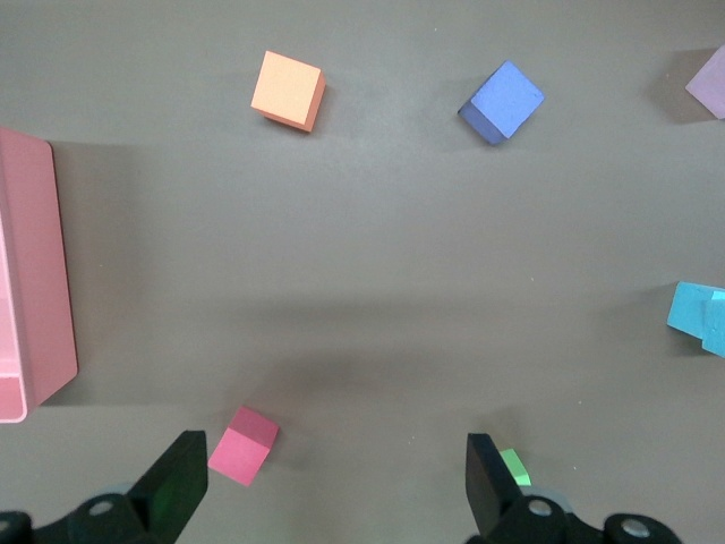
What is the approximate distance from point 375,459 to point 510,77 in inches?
19.78

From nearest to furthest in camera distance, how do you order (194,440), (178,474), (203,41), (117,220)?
(178,474), (194,440), (203,41), (117,220)

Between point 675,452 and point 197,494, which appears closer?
point 197,494

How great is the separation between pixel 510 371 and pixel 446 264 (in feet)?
0.555

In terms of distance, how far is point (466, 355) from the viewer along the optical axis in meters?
0.578

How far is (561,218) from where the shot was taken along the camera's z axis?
0.549 m

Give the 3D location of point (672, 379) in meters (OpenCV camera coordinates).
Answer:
(0.414, 0.138, 0.589)

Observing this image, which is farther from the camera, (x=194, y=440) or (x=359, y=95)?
(x=359, y=95)

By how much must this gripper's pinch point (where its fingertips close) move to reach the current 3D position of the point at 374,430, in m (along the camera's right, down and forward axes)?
(0.022, 0.145, 0.430)

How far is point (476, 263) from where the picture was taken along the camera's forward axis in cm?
55.7

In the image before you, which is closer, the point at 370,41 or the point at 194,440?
the point at 194,440

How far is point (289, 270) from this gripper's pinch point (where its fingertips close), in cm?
40.6

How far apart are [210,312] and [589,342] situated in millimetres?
498

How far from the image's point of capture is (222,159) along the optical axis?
531mm

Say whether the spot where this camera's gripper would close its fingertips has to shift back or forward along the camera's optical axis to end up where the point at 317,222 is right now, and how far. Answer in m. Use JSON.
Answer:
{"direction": "forward", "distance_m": 0.381}

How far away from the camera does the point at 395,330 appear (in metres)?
0.570

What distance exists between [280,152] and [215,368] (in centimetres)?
29.1

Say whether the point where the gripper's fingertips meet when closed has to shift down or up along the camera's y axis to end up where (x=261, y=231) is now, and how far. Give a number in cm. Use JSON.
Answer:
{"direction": "up", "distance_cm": 11.8}

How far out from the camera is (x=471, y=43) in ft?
1.682

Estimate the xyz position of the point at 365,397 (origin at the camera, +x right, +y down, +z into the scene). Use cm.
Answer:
(-0.1, 16.1, 58.6)

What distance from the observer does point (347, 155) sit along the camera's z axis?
532 mm

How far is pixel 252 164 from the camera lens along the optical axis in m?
0.532

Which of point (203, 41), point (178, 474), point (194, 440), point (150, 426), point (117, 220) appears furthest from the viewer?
point (150, 426)

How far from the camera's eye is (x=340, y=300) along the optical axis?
1.846ft

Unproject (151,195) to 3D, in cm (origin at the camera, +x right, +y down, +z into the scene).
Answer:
(-26.4, -10.0, 53.6)

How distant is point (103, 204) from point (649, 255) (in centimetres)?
69.1

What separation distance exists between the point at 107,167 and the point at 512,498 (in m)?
0.578
